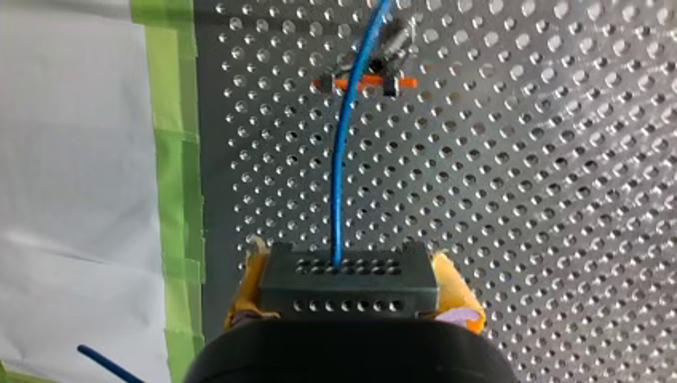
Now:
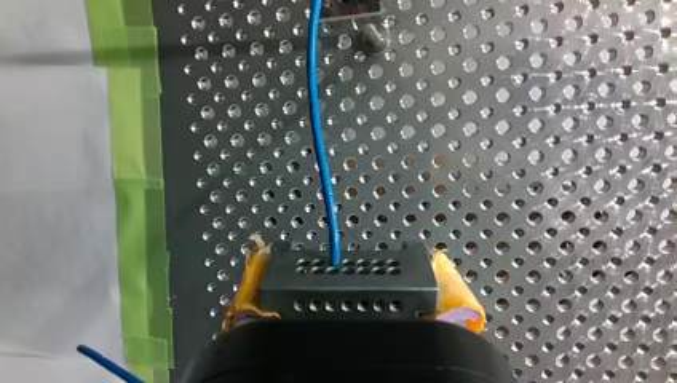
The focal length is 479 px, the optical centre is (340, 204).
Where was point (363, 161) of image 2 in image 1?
[378, 143]
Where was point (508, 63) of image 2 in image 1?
[523, 72]
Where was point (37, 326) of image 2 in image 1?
[88, 237]
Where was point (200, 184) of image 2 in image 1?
[231, 143]
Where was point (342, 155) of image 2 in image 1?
[360, 135]
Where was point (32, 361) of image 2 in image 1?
[85, 263]
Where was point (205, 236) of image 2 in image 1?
[234, 187]
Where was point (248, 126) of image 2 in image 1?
[276, 98]
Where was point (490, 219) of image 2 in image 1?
[483, 204]
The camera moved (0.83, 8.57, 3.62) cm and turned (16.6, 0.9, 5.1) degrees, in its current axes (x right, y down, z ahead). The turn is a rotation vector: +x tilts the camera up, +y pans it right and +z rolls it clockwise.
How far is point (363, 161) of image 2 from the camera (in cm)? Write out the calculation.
Match in image 1: (378, 143)
Lens distortion: small
Without the rotation = (378, 143) rotated by (-16.6, -0.9, -5.1) degrees = (371, 280)
Disparity in y = 280 - 161 = 119 px
Pixels from centre = 280 - 204 = 76 px
Depth = (focal length * move down - pixels from centre * move ahead) / disparity = (479 * 8.57 - 76 * 3.62) / 119 = (4105.03 - 275.12) / 119 = 3829.91 / 119 = 32.2 cm
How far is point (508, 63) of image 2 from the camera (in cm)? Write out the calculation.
Match in image 1: (523, 72)
Lens distortion: small
Without the rotation = (523, 72) rotated by (-16.6, -0.9, -5.1) degrees = (501, 200)
Disparity in y = 200 - 63 = 137 px
Pixels from centre = 200 - 204 = -4 px
Depth = (focal length * move down - pixels from centre * move ahead) / disparity = (479 * 8.57 - (-4) * 3.62) / 137 = (4105.03 - (-14.48)) / 137 = 4119.51 / 137 = 30.1 cm
